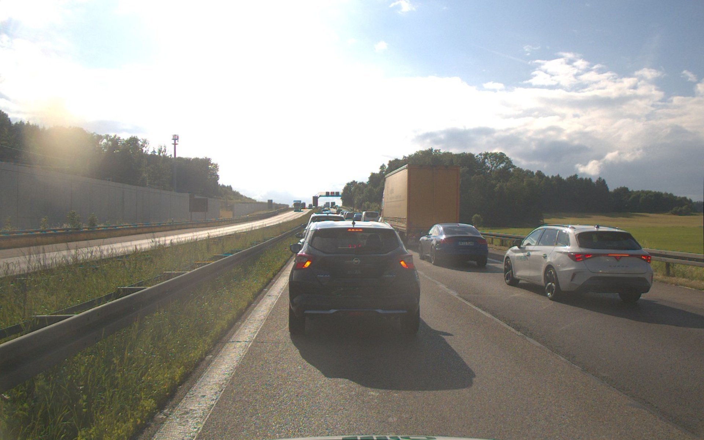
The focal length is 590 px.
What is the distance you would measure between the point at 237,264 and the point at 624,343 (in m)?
8.07

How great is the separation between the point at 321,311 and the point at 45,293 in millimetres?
3415

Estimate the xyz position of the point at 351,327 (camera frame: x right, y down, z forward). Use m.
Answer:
(-0.08, 1.46, 8.16)

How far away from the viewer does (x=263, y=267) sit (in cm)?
1454

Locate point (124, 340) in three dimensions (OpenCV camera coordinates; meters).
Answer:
(-2.26, 1.15, 5.73)

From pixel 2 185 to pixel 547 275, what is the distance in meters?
45.5

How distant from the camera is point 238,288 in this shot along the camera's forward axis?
11120 mm

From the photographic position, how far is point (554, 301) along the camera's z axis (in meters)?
11.4

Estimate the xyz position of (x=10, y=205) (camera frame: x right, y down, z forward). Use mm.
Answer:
(-27247, -801, 46504)

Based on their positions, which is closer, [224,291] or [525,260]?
[224,291]

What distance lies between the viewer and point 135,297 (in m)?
5.90

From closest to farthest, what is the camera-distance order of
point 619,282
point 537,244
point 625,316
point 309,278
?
point 309,278
point 625,316
point 619,282
point 537,244

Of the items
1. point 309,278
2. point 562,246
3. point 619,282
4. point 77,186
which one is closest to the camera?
point 309,278

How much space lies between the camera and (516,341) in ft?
24.1

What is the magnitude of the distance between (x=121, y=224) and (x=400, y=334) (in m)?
58.0

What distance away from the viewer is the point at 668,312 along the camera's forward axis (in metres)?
10.1

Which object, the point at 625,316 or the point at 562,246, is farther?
the point at 562,246

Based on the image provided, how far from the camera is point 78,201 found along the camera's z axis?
59.2m

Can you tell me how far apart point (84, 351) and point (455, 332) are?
4838mm

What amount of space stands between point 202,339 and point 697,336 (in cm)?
660

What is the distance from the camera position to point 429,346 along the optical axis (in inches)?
282

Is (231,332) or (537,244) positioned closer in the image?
(231,332)

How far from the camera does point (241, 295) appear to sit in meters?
10.5
